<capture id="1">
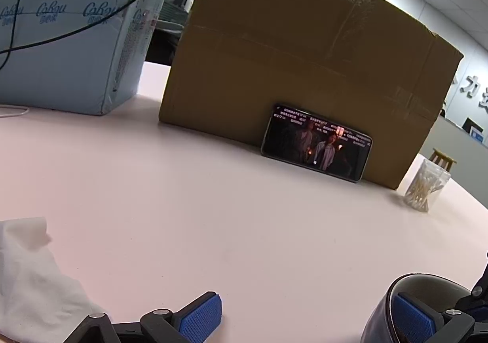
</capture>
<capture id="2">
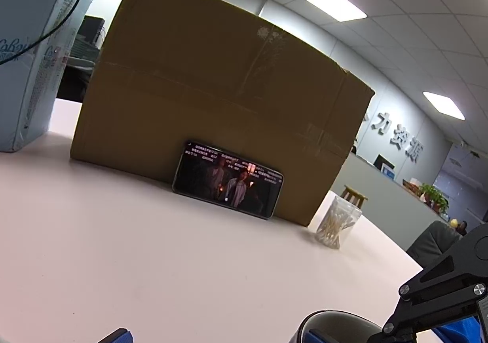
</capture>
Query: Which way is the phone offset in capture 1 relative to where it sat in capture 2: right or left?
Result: Right.
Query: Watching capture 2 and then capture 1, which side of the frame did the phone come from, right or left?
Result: Left.
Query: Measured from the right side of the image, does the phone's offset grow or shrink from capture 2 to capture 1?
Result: Shrink.
